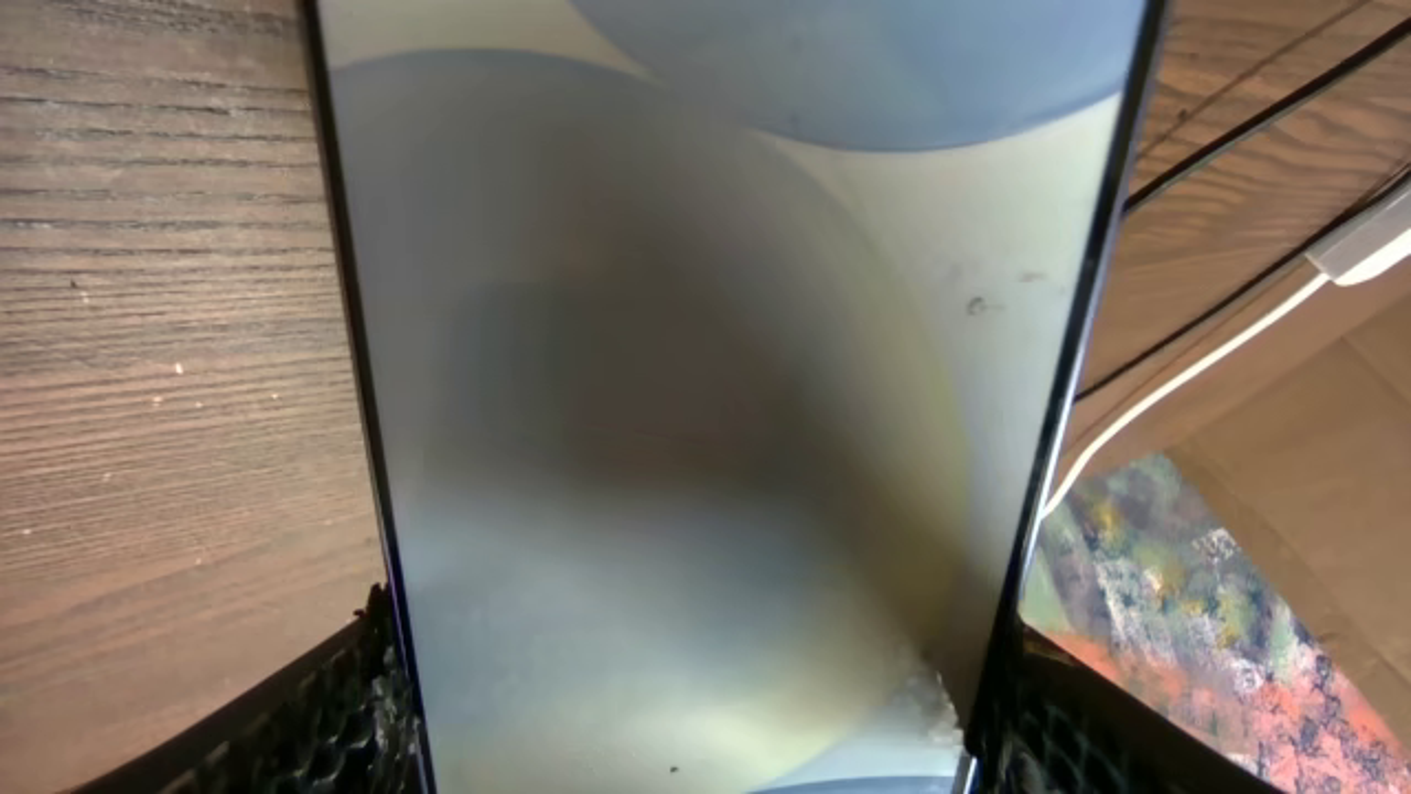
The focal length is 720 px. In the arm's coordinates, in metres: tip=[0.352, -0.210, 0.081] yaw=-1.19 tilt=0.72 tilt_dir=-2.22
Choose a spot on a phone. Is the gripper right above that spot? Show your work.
Phone: pixel (728, 219)
Where the gripper would land: (700, 651)
Error right in the image ≈ 0.014 m
Error up in the image ≈ 0.051 m
Image right, in the arm's axes = (cos(yaw), sin(yaw)) = (cos(-1.19), sin(-1.19)) = (0.372, -0.928)
Image up, in the arm's axes = (-sin(yaw), cos(yaw)) = (0.928, 0.372)
Move = error right × image right + error up × image up = 0.014 × (0.372, -0.928) + 0.051 × (0.928, 0.372) = (0.053, 0.006) m
New position = tip + move = (0.352, -0.210) + (0.053, 0.006) = (0.405, -0.204) m
Distance to move = √(0.053² + 0.006²) = 0.053 m
Lined up (within 0.02 m)? 0.053 ≥ 0.02, so no
